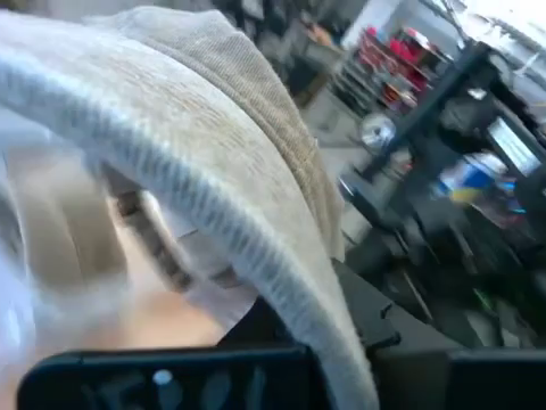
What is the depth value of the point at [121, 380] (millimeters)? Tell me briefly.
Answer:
The depth of the point at [121, 380] is 36 mm.
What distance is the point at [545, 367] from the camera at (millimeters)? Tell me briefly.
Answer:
The z-distance from the camera to the point at [545, 367] is 35 mm.
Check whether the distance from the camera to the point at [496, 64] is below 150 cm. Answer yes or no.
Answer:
Yes
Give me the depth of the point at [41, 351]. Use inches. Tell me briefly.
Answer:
In this image, the depth of the point at [41, 351] is roughly 16 in.
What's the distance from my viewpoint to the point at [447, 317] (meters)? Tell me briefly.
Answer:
Relative to the camera, the point at [447, 317] sits at a depth of 0.34 m.
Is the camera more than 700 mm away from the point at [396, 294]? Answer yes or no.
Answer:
No
